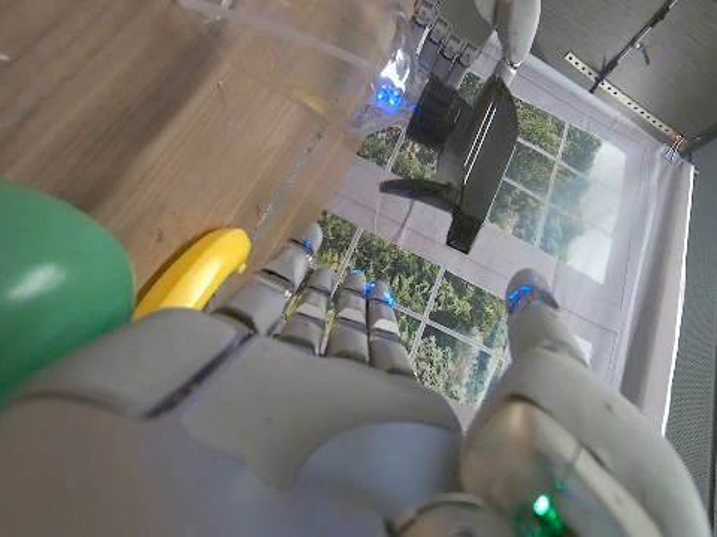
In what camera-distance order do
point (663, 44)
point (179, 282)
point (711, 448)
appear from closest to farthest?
point (179, 282), point (711, 448), point (663, 44)

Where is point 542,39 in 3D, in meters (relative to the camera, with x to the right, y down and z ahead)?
(0.995, -1.137, 1.707)

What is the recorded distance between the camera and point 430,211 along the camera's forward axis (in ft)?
2.443

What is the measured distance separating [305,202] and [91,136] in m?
0.390

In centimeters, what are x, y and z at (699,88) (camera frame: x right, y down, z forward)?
(168.7, -82.6, 145.5)

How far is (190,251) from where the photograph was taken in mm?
281

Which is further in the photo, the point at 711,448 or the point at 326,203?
the point at 711,448

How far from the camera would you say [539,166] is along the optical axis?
809 mm

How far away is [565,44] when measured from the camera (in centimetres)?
166.6

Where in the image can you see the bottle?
(295, 60)

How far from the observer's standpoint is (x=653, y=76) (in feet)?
5.017

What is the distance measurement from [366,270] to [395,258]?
0.216 feet

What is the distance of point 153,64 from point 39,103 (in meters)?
0.053

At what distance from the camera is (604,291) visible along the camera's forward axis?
2.390 feet

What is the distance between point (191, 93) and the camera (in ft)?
0.702

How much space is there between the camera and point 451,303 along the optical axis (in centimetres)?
69.1

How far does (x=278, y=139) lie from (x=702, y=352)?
1.689 m

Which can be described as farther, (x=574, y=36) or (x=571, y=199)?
(x=574, y=36)
